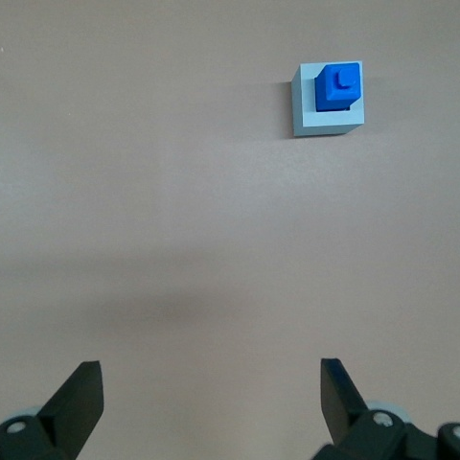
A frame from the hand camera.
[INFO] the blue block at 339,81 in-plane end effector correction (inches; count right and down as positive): +5.5, -8.0
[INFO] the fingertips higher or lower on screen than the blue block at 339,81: lower
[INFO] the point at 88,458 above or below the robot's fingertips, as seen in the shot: below
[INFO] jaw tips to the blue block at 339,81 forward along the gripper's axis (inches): 13.8
